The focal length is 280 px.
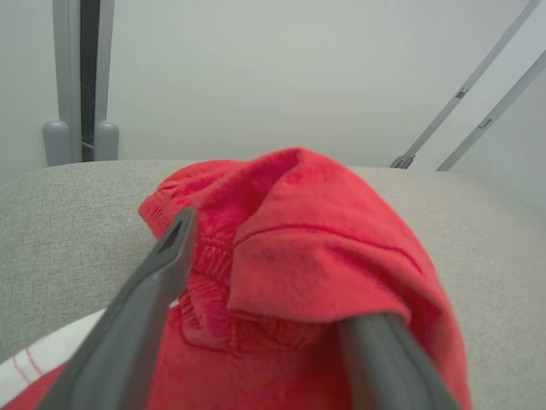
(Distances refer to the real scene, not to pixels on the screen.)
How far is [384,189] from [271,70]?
0.334m

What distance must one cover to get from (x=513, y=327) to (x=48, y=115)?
2.270 feet

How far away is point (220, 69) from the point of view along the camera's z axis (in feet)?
1.690

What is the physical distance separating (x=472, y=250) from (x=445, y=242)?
53 millimetres

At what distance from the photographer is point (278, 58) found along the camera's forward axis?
55.7cm

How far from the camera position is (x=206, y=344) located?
4.21 inches

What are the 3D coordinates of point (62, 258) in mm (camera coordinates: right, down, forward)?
(-145, 37, 178)

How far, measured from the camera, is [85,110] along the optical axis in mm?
451

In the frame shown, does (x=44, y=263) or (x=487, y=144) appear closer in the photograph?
(x=44, y=263)

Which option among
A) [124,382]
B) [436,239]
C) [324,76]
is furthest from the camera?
[324,76]

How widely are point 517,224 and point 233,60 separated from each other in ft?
2.115

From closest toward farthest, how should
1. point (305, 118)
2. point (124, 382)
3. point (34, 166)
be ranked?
point (124, 382) → point (34, 166) → point (305, 118)

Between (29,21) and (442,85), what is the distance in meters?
1.042

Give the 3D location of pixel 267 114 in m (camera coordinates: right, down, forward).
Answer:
(-0.016, -0.212, 0.653)

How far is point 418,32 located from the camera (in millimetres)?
681

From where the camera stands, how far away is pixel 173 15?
41.1 centimetres

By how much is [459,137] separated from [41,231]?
48.02 inches

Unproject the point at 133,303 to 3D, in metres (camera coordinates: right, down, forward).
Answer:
(-0.034, 0.024, 0.064)

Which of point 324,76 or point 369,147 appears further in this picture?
point 369,147

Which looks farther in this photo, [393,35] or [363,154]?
[363,154]

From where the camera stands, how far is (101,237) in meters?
0.198

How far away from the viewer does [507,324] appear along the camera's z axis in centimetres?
29.3

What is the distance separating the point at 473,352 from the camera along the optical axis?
0.794 ft
